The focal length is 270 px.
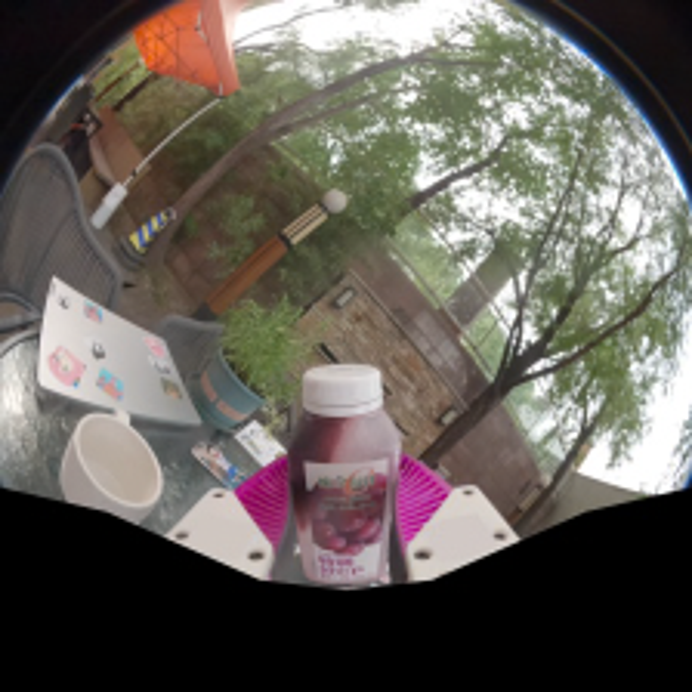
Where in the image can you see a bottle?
[341, 471]

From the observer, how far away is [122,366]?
0.965 ft

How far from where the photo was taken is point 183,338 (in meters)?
0.758

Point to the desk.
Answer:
[38,440]

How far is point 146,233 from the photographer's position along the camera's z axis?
6.722 feet

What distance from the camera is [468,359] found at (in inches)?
138.77

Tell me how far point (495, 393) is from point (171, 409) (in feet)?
13.193

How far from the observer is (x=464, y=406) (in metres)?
3.600

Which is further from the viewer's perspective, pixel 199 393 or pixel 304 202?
pixel 304 202

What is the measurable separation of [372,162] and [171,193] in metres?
2.448

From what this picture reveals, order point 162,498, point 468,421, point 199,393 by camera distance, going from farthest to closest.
1. point 468,421
2. point 199,393
3. point 162,498

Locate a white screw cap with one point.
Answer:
(344,390)

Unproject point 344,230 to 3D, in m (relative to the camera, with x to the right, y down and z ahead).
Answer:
(-0.036, -1.266, 2.807)

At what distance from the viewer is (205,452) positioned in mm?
386

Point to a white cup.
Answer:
(115, 468)

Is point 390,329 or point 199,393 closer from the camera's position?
point 199,393

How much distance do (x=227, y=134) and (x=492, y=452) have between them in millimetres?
5826

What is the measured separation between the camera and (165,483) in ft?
0.824

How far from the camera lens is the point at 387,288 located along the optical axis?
3248 millimetres

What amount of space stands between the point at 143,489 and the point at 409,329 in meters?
3.353

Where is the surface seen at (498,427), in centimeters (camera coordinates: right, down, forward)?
(232.3, 128.1, 353.6)

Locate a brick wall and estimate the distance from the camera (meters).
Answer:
[387,325], 3.309 meters
